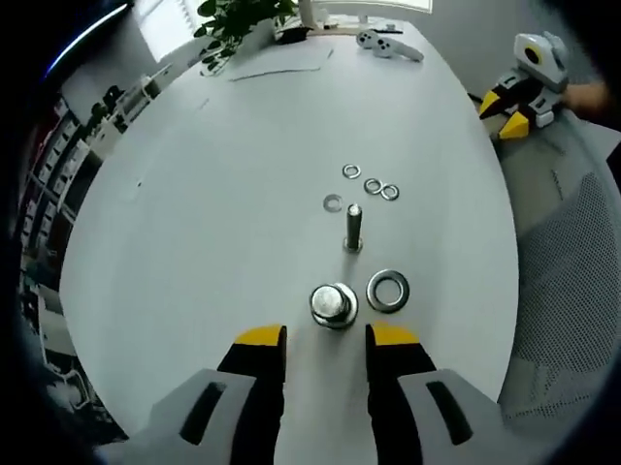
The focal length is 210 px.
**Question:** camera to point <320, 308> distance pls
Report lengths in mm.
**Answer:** approx. 98 millimeters

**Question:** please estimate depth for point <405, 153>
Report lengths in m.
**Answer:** approx. 0.215 meters

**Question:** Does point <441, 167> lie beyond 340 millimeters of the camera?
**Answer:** nope

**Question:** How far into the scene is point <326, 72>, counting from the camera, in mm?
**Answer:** approx. 326 millimeters

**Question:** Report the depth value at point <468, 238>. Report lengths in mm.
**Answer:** approx. 168 millimeters

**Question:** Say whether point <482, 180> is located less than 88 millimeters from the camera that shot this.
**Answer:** nope

